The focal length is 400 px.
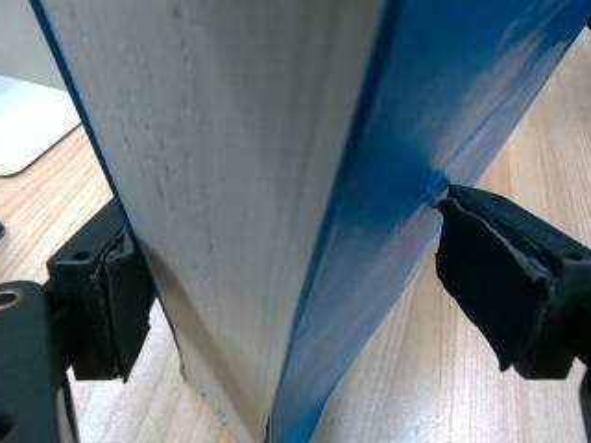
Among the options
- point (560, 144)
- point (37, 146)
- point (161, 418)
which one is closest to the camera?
point (161, 418)

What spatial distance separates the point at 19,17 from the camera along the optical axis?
9.48 inches

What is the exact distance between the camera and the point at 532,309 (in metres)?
0.071

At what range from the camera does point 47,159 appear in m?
0.229

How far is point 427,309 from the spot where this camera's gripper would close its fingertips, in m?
0.091

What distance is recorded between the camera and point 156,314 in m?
0.168

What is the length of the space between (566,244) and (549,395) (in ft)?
0.374

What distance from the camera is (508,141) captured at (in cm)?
26.1

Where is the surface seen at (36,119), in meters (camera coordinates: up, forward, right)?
(0.067, 0.251, -0.169)

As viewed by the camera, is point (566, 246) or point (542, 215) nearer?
point (566, 246)

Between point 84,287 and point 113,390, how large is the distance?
9.7 centimetres

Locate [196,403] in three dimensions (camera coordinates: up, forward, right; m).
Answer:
(-0.067, 0.146, -0.037)

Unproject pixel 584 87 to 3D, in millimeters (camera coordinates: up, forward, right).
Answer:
(101, 312, 218)

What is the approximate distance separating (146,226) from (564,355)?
0.079m

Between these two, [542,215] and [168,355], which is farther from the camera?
[542,215]

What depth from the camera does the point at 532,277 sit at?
71mm

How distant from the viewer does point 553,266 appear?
70 millimetres

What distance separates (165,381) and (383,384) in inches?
3.28

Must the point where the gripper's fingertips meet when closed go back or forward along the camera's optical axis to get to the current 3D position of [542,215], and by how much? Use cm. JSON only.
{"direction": "forward", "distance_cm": 10.8}

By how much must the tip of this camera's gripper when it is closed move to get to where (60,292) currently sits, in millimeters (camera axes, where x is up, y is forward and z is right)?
(-11, -42, -47)

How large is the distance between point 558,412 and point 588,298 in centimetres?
11.0

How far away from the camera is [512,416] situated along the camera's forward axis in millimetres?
149

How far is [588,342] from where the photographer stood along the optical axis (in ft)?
0.226

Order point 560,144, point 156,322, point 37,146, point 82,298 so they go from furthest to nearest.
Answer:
point 560,144, point 37,146, point 156,322, point 82,298

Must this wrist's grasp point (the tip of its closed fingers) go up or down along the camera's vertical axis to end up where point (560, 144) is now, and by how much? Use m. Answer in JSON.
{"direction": "up", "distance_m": 0.051}

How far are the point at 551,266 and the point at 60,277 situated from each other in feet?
0.281

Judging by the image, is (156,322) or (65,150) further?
(65,150)
